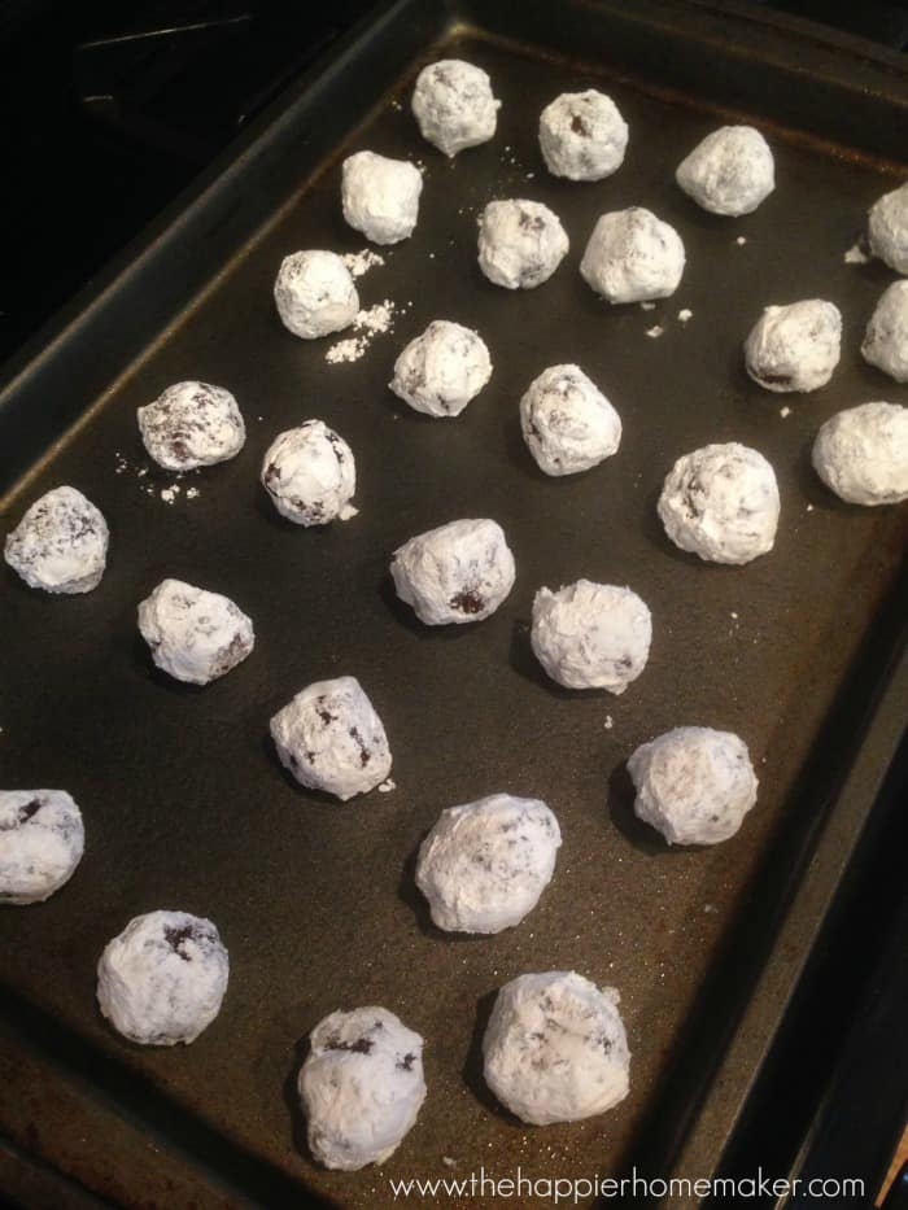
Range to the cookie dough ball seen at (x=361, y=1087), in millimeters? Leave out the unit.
372
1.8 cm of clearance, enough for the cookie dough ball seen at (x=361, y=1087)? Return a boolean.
false
